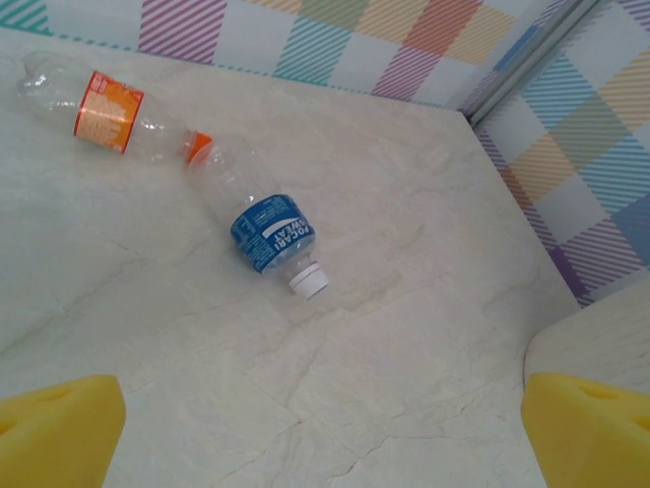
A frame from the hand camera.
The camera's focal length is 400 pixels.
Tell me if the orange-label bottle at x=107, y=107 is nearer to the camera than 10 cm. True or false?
False.
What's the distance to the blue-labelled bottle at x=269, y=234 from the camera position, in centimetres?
About 33.2 cm.
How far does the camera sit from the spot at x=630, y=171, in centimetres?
About 58.0 cm.
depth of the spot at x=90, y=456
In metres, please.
About 0.081 m.
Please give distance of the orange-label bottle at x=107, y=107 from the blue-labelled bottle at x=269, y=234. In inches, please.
About 6.7 in.
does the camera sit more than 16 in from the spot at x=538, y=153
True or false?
True.
